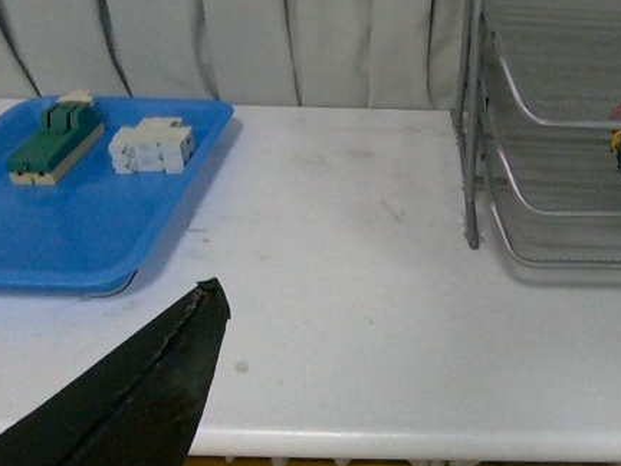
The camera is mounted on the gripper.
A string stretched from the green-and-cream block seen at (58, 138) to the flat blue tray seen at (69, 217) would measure 11.9 centimetres.
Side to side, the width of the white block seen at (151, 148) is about 8.3 centimetres.
